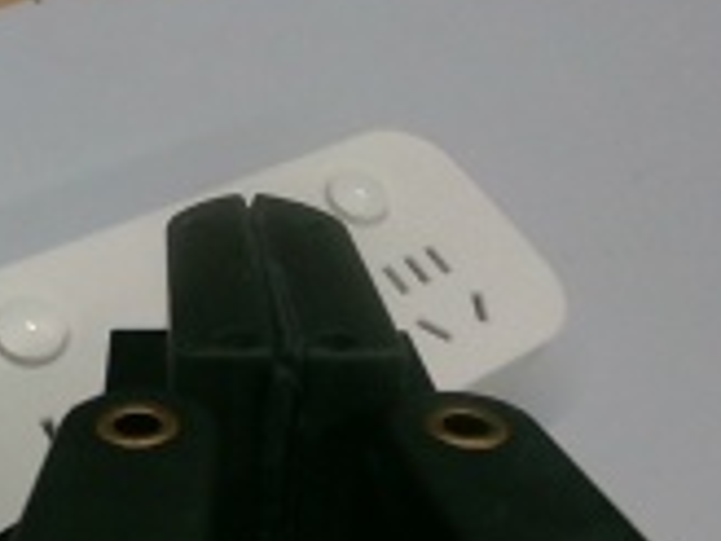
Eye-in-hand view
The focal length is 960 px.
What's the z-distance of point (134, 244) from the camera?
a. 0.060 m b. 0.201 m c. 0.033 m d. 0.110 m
b.
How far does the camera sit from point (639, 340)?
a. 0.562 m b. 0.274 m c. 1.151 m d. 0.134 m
b.
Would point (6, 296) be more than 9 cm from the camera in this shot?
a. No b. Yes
b.
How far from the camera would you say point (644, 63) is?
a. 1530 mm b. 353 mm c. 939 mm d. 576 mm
b.
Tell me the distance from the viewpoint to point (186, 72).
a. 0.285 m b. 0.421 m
a.
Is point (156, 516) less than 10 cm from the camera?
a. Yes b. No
a.
